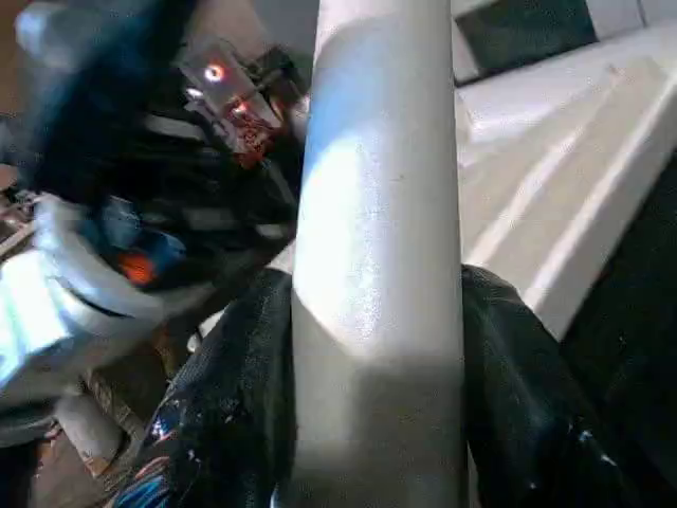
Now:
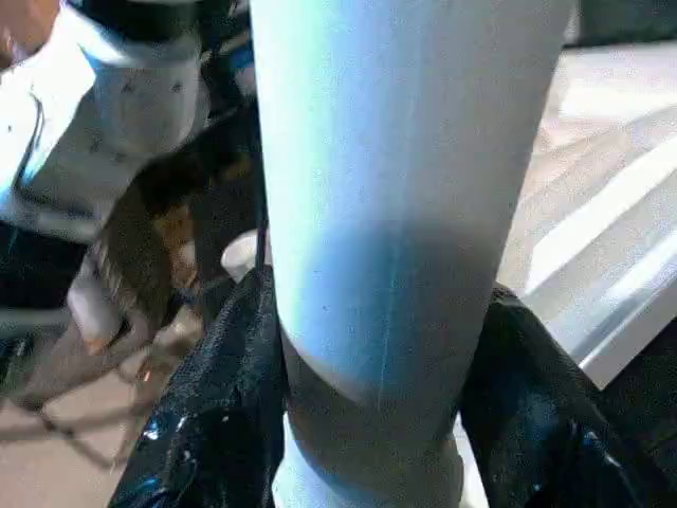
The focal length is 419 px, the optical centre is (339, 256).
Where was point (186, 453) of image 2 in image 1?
on the gripper
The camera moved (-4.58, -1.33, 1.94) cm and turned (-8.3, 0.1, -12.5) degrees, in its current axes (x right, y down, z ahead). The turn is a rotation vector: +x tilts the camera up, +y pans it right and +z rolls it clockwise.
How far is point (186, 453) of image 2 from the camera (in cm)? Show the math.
Same point in image 1: it moves with the camera, so can't triangulate
Estimated depth ≈ 5.7 cm
